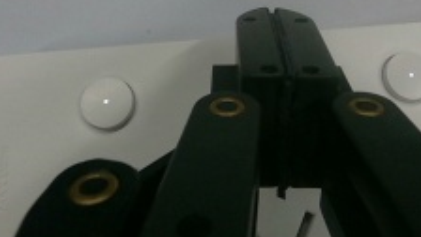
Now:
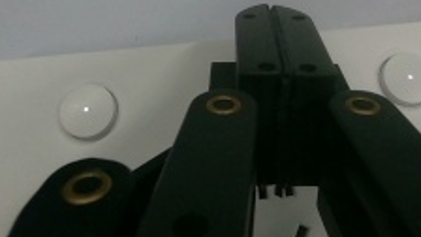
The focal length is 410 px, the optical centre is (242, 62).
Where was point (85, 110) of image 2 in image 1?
[105, 102]
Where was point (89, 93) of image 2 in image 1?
[108, 85]
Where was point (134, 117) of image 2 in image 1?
[151, 109]
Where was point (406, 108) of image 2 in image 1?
[407, 104]
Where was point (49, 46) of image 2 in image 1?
[64, 38]
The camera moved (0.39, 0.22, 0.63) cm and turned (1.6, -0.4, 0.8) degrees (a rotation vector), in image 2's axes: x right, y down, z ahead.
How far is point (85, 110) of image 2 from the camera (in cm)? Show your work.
Same point in image 1: (105, 102)
Lens distortion: small
Corrected for the turn = (105, 102) rotated by (-1.6, 0.4, -0.8) degrees = (108, 115)
Shift in x = 108 − 85 = 23 px
Pixels from centre = 108 − 242 = -134 px
Depth = (focal length × move right − pixels from centre × move ahead) ÷ shift = (410 × 0.39 − (-134) × 0.63) ÷ 23 = (159.9 − (-84.42)) ÷ 23 = 244.32 ÷ 23 = 10.6 cm
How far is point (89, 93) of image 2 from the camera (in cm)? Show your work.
Same point in image 1: (108, 85)
Lens distortion: small
Corrected for the turn = (108, 85) rotated by (-1.6, 0.4, -0.8) degrees = (111, 98)
Shift in x = 111 − 89 = 22 px
Pixels from centre = 111 − 242 = -131 px
Depth = (focal length × move right − pixels from centre × move ahead) ÷ shift = (410 × 0.39 − (-131) × 0.63) ÷ 22 = (159.9 − (-82.53)) ÷ 22 = 242.43 ÷ 22 = 11.0 cm
